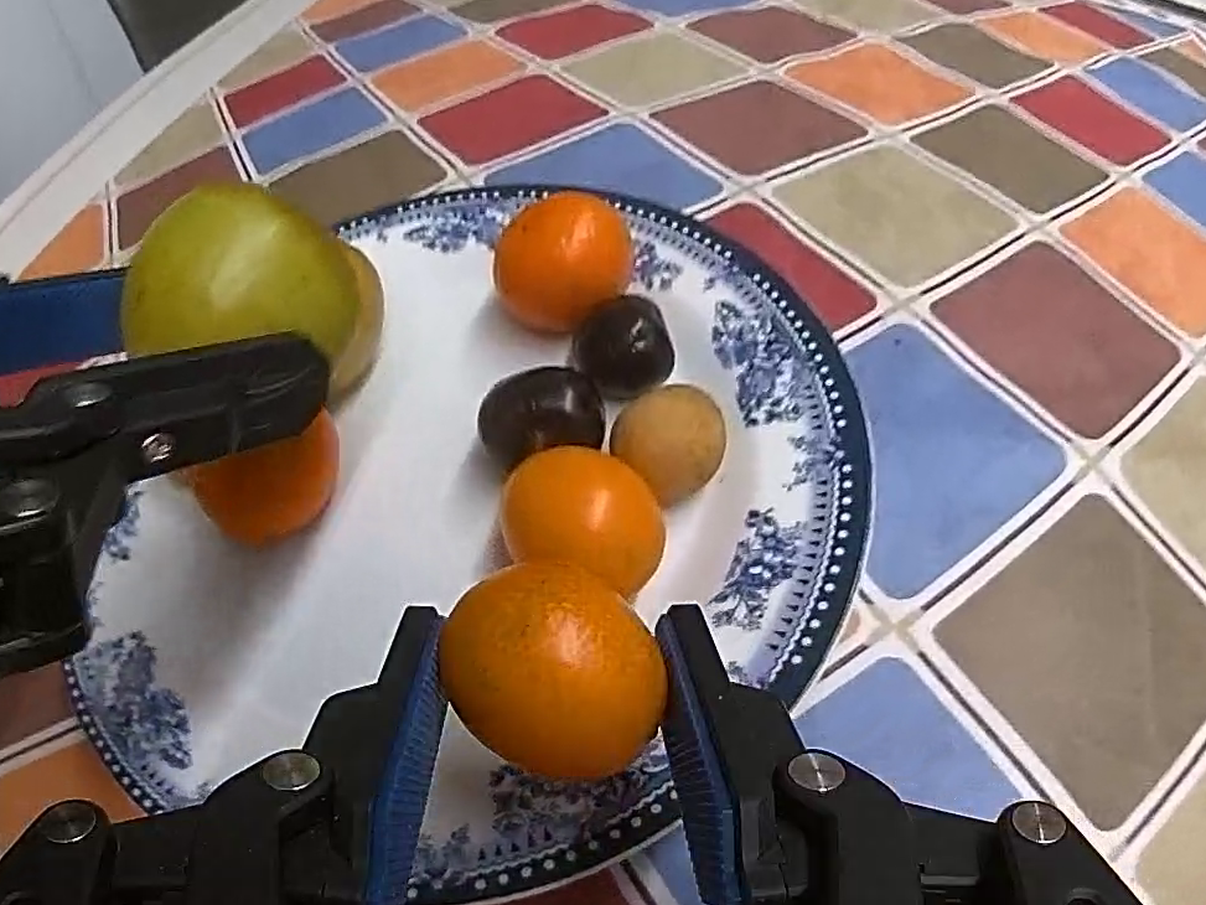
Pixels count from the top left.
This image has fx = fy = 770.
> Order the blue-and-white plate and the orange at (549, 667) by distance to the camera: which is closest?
the orange
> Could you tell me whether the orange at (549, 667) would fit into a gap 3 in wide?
yes
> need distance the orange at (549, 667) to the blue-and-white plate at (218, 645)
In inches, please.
4.2 in
